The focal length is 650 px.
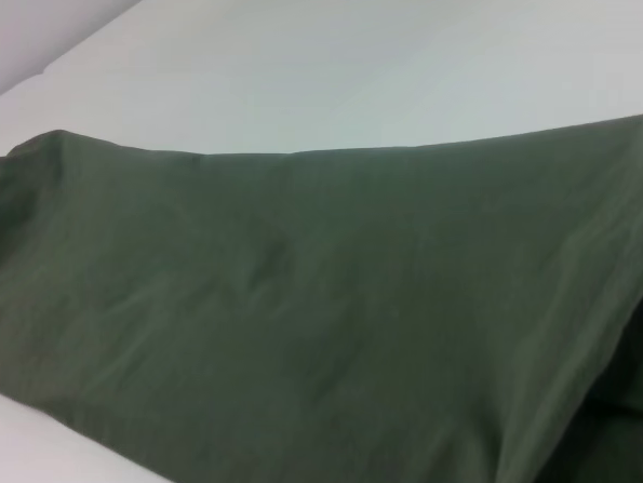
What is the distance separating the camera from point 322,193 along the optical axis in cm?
40.8

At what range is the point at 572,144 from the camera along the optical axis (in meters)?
0.362

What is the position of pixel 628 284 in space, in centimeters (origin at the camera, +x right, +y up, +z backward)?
(12.9, -1.8, -27.5)

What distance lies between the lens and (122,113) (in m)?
0.671

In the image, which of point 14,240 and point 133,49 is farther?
point 133,49

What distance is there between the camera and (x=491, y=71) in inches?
18.39

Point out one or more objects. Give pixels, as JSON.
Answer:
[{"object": "shirt", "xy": [309, 311]}]

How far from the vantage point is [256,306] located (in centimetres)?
35.7

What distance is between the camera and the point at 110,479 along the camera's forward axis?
0.317 meters

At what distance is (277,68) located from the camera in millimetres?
620

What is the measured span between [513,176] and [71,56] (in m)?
0.748

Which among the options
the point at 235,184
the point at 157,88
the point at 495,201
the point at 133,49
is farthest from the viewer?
the point at 133,49

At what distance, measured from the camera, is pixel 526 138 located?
0.378 metres

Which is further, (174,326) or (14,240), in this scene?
(14,240)

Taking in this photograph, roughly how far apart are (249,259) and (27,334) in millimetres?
149

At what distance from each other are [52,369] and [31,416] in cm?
2.8

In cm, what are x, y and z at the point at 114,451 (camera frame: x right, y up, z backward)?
(-10.2, -10.3, -32.5)

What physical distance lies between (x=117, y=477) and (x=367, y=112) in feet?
0.981
